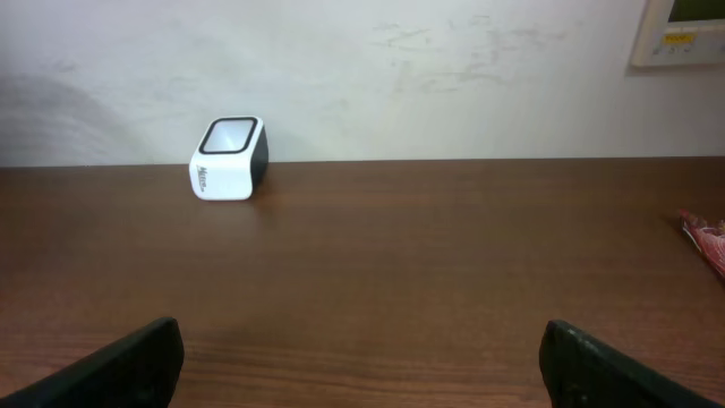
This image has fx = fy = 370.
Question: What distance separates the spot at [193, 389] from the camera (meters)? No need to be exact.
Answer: approx. 0.27 meters

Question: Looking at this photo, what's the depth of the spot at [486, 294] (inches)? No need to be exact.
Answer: approx. 13 inches

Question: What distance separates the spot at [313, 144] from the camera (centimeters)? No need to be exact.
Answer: approx. 63 centimeters

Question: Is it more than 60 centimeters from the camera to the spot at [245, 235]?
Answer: no

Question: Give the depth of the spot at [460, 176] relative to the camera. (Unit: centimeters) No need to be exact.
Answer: approx. 57 centimeters

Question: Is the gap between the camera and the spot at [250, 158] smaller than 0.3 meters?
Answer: no

